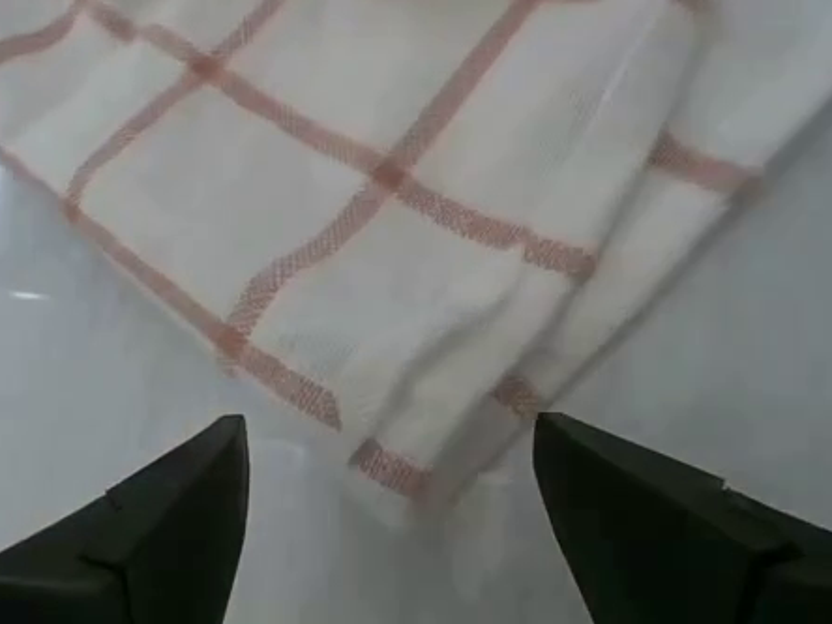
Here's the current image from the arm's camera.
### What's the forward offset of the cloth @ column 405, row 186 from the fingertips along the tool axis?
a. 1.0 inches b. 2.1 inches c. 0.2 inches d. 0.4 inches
b. 2.1 inches

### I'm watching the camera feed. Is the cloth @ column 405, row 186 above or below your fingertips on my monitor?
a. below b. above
b. above

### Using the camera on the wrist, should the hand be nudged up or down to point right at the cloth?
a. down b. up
b. up

